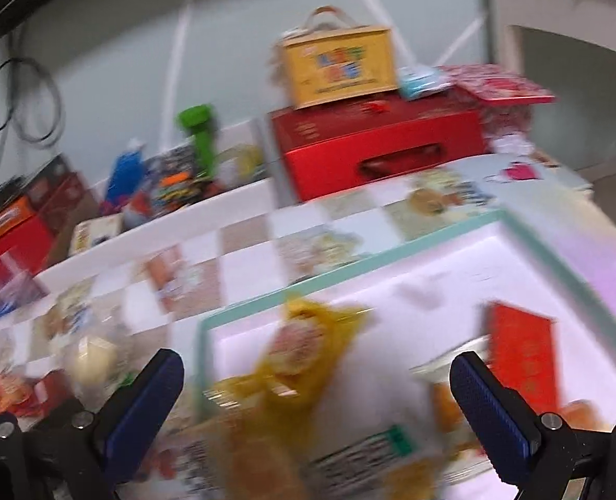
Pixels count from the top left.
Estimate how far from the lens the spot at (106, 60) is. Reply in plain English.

Maybe 473 mm.

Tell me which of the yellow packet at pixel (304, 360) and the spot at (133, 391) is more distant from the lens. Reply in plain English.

The yellow packet at pixel (304, 360) is further.

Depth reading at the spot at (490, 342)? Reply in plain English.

I'd estimate 183 mm.

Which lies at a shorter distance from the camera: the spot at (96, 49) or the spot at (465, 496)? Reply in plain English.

Closer: the spot at (465, 496)

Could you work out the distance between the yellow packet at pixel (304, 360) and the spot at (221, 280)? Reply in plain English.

About 164 mm, straight-line.

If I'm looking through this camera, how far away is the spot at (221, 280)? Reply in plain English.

Depth: 322 mm.

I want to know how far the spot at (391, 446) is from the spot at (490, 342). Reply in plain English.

Roughly 96 mm in a straight line.

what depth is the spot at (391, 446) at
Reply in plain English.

It's 147 mm away.

